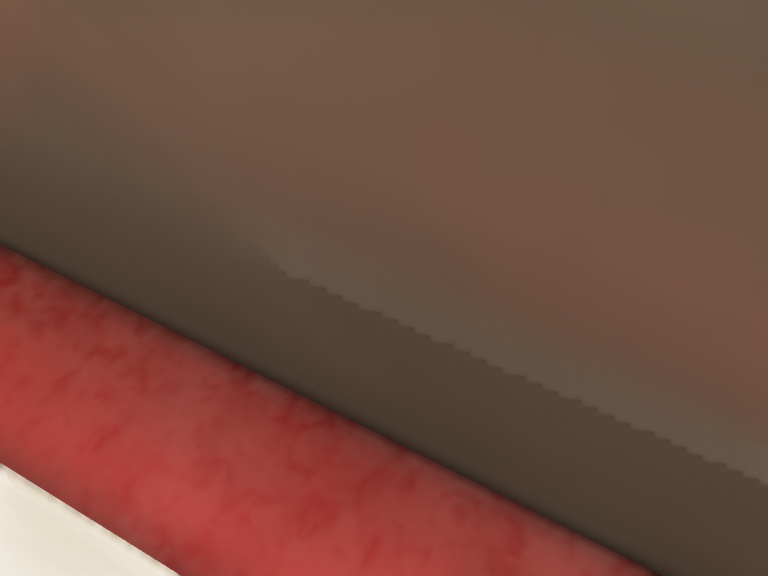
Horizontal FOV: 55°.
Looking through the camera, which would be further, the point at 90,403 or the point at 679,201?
the point at 90,403

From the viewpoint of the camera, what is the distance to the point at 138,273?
0.69 meters

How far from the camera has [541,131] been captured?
0.28 m

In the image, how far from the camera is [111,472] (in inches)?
28.41

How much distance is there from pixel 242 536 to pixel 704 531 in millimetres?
398

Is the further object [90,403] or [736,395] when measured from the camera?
[90,403]

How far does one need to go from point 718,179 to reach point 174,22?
0.25m

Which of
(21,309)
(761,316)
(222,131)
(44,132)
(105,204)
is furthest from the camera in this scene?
(21,309)

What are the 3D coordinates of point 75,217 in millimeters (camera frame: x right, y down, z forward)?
(-274, -63, 651)

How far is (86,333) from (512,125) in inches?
25.68

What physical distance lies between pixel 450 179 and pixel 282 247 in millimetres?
180

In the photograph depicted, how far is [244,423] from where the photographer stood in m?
0.74

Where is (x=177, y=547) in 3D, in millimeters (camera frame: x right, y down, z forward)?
(-191, 241, 680)

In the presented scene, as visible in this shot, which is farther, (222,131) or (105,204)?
(105,204)

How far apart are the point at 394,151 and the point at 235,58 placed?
0.09m

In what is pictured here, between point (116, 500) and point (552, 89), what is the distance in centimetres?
61.3

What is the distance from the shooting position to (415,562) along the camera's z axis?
658mm

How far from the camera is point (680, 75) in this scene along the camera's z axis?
231 mm

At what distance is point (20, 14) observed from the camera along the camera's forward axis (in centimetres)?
40.8

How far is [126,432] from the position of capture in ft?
2.44

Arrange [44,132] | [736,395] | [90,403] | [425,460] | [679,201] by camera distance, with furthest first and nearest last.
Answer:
[90,403]
[425,460]
[44,132]
[736,395]
[679,201]

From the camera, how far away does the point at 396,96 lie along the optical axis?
0.31 m

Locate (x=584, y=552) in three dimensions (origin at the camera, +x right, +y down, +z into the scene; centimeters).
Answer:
(17.8, 23.5, 65.2)
